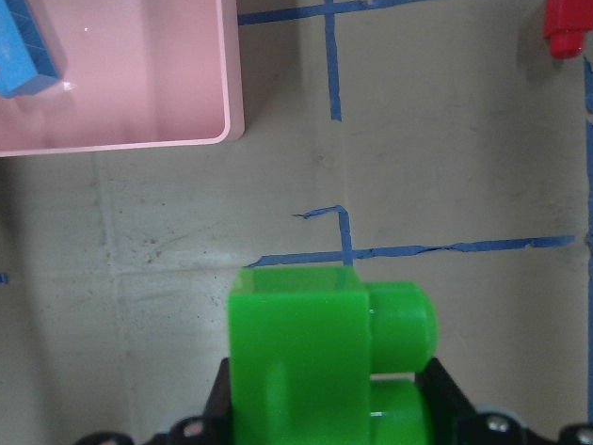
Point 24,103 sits 443 mm from the camera.
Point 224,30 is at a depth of 333 mm.
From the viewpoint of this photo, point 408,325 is 128 mm away.
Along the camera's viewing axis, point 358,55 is 415 mm out.
